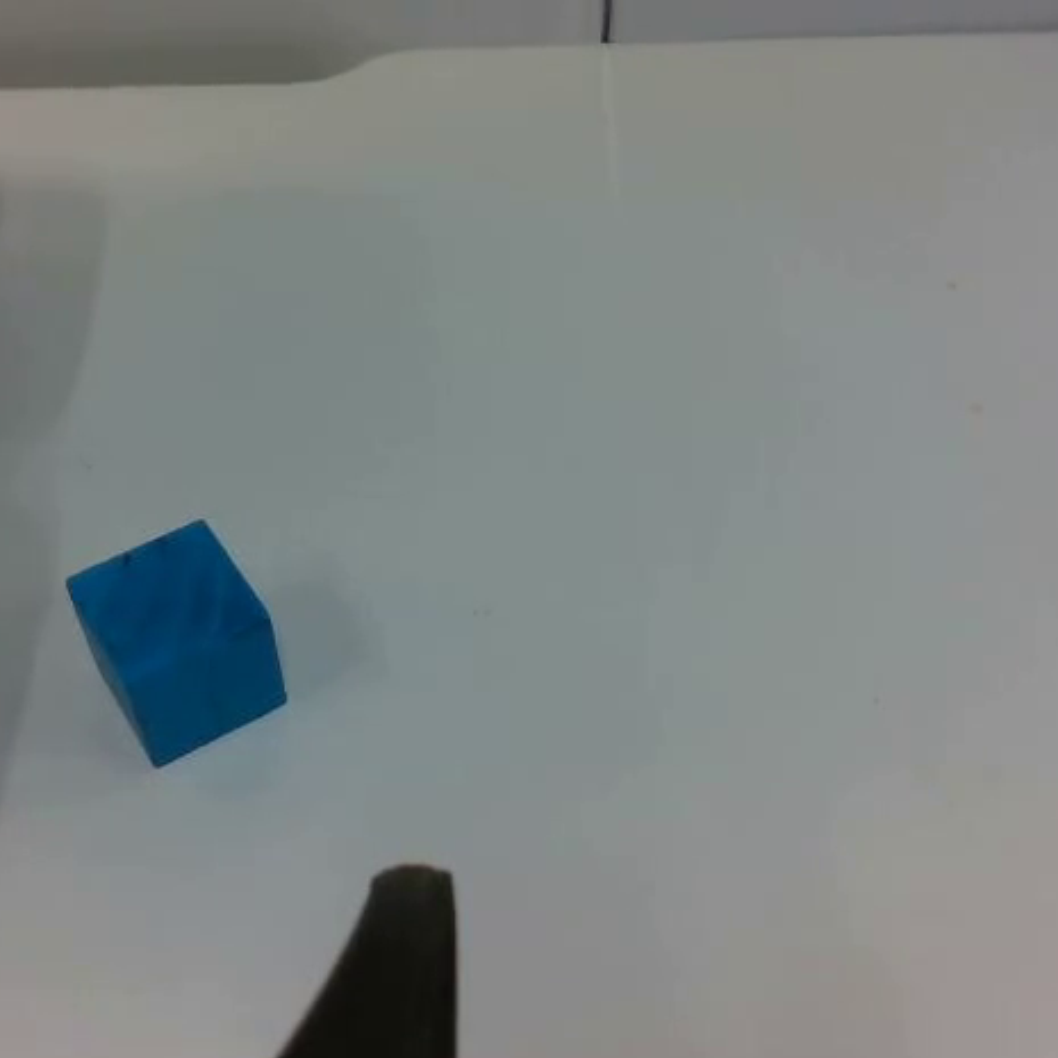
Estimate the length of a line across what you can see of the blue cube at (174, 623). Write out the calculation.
Real size: about 6.7 cm
Edges: (137, 548), (228, 732)
Size in pixels = sqrt((228 - 137)^2 + (732 - 548)^2) = 205 px
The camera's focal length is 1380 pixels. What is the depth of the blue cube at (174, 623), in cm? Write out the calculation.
Distance = focal length * real size / size in pixels = 1380 * 6.7 / 205 = 45.1 cm
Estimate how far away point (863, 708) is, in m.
0.458
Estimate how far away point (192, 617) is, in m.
0.429
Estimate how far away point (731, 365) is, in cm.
56.5
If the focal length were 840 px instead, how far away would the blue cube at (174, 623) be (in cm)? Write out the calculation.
Distance = focal length * real size / size in pixels = 840 * 6.7 / 205 = 27.5 cm
